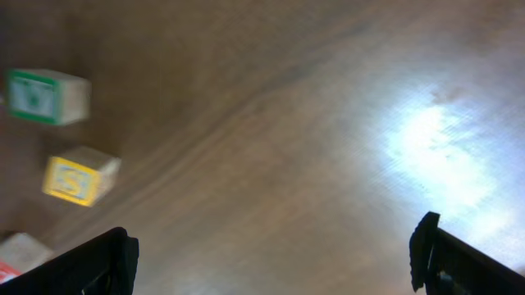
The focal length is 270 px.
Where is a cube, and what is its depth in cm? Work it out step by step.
Location: (83, 170)
Opposite edges: (48, 164), (113, 185)
Apparent size = sqrt((113 - 48)**2 + (185 - 164)**2) = 68 px
Real size ~ 4.9 cm
Depth = focal length * real size / apparent size = 270 * 4.9 / 68 = 19.5 cm
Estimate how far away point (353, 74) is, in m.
0.20
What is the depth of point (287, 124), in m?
0.21
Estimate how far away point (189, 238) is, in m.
0.24
